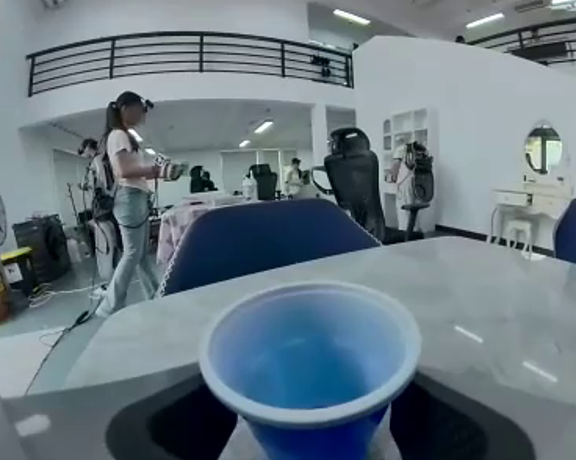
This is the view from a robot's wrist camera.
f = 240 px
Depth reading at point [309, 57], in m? 4.05 m
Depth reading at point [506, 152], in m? 2.04 m
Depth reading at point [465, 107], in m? 2.40 m
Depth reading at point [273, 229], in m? 0.40 m
